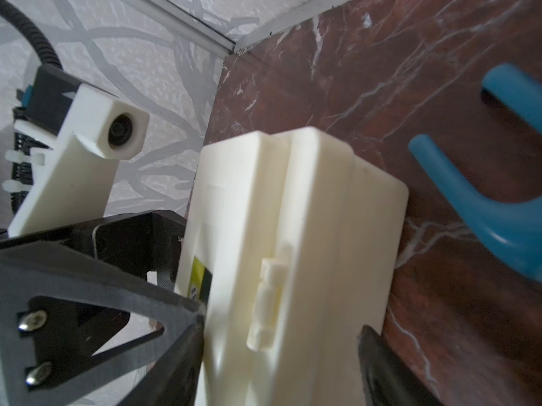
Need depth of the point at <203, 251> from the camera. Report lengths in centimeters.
~10.8 centimeters

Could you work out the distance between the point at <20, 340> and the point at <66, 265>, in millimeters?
~30 millimeters

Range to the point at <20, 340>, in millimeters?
~91 millimeters

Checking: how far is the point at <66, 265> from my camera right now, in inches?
~3.7 inches

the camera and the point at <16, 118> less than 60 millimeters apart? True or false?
false

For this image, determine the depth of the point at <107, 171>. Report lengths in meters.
~0.148 meters

